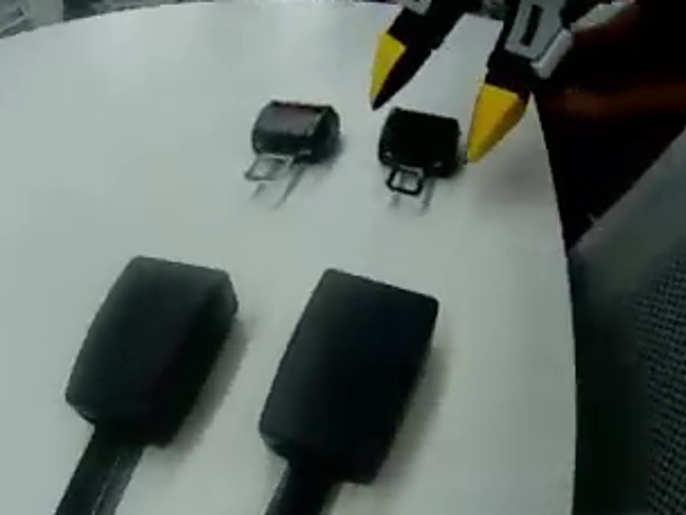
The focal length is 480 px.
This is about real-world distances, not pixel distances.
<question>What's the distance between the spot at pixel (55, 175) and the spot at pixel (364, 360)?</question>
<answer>Approximately 26.0 cm.</answer>
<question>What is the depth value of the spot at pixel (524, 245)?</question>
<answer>Approximately 25.4 cm.</answer>
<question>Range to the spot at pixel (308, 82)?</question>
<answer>Approximately 38.5 cm.</answer>
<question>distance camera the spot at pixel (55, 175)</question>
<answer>Approximately 29.0 cm.</answer>
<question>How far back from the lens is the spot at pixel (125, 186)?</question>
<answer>Approximately 27.7 cm.</answer>
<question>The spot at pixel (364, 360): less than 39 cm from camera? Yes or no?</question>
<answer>Yes.</answer>
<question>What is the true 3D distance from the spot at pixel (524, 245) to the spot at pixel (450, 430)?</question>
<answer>Approximately 12.3 cm.</answer>
